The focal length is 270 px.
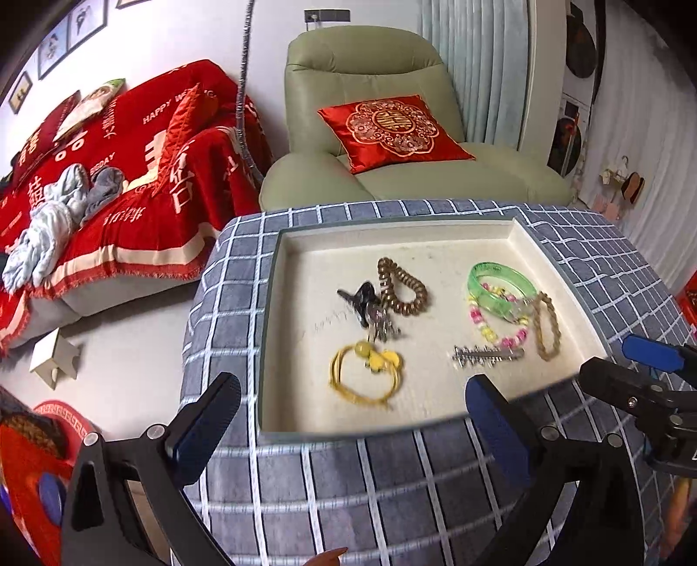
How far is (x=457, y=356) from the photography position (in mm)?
196

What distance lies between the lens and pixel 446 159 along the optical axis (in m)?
0.728

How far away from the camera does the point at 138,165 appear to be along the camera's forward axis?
0.874m

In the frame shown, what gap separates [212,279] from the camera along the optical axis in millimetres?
273

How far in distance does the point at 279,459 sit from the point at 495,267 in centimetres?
26.6

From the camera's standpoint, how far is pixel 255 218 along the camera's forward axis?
1.164 feet

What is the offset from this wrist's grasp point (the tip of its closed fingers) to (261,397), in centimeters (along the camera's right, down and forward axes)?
(-5.6, 2.8, 2.3)

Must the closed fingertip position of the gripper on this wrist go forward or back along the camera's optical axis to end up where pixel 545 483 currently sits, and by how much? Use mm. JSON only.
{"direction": "back", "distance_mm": 88}

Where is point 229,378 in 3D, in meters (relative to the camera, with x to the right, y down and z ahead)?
(-0.050, 0.033, 0.098)

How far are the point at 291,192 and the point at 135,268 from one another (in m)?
0.628

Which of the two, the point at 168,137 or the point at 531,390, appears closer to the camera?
the point at 531,390

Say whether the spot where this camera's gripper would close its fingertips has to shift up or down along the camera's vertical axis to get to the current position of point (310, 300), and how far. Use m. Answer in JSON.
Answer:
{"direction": "up", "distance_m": 0.033}

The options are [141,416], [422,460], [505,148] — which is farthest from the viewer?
[505,148]

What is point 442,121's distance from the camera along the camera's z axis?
952mm

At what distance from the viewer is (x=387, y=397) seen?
18.3 cm

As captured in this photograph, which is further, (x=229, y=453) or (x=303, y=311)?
(x=303, y=311)

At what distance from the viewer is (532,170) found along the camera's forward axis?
2.218 feet

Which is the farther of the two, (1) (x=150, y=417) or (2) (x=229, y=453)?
(1) (x=150, y=417)

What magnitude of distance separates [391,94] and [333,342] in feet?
3.608

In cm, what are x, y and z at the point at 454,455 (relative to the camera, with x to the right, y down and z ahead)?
(7.0, 10.8, 15.2)

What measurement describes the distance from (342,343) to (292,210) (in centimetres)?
23.1

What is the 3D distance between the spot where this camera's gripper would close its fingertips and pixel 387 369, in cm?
7.0

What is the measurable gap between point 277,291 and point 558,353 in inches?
10.66

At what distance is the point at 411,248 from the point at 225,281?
20.7 cm

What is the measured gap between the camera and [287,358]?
206mm

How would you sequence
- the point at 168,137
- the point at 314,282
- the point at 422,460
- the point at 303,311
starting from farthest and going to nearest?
the point at 168,137 > the point at 314,282 > the point at 303,311 > the point at 422,460

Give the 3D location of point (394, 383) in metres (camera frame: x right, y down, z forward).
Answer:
(0.031, 0.061, 0.185)
